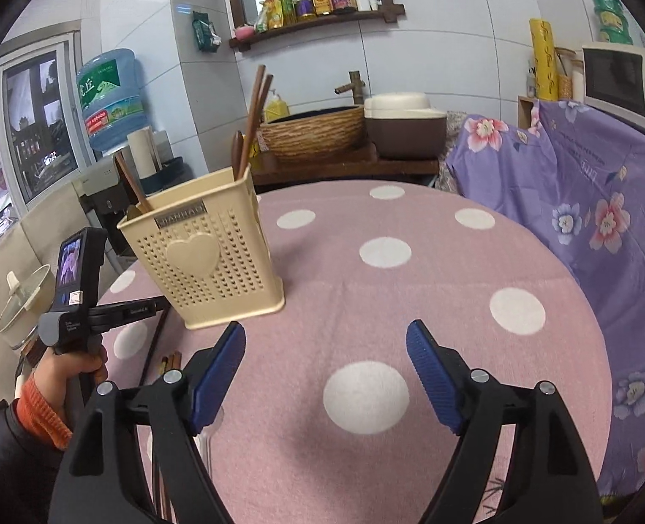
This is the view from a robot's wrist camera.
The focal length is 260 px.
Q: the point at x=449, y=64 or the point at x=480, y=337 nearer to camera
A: point at x=480, y=337
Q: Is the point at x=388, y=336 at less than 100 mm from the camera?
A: No.
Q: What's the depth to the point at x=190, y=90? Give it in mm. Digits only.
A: 702
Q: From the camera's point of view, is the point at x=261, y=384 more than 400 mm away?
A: No.
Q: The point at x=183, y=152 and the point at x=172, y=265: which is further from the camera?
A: point at x=183, y=152
